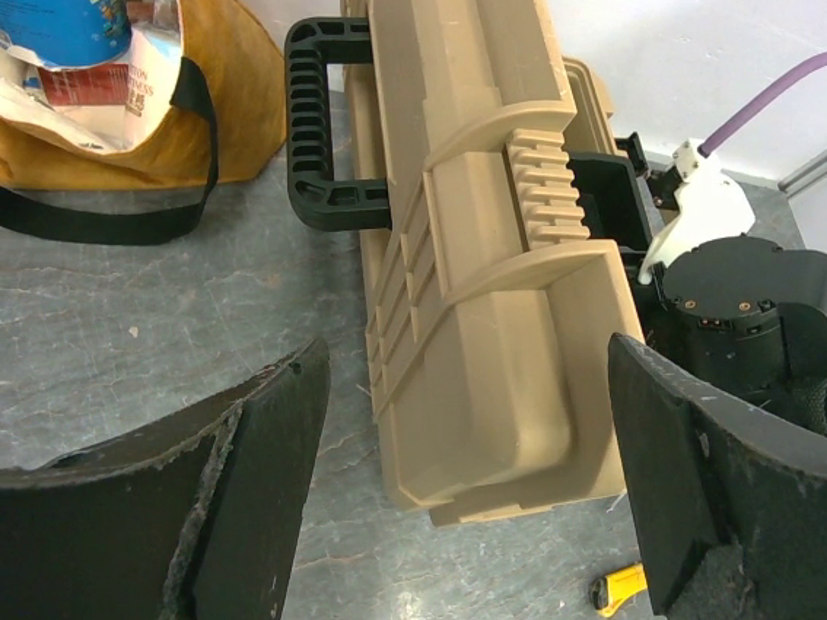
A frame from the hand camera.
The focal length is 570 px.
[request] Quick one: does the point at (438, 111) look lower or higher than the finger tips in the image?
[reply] The point at (438, 111) is higher in the image.
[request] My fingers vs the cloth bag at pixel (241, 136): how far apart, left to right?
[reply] Maybe 20.5 centimetres to the left.
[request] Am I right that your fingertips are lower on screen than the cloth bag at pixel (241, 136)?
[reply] Yes.
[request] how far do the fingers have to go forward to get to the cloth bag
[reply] Around 34.2 centimetres to go.
